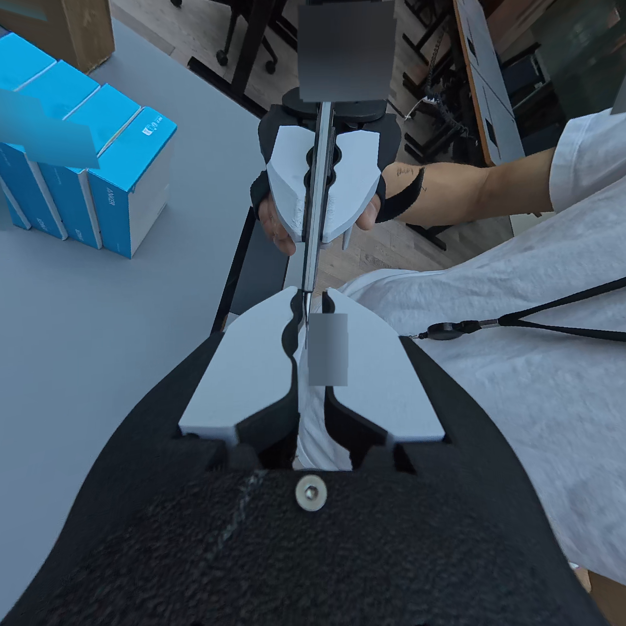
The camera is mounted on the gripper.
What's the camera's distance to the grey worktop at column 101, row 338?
around 38.0cm

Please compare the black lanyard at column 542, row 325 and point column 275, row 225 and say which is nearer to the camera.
point column 275, row 225

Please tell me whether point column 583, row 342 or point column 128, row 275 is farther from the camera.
point column 128, row 275

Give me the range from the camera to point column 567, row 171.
around 27.0cm

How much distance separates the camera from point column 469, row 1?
around 297.4cm

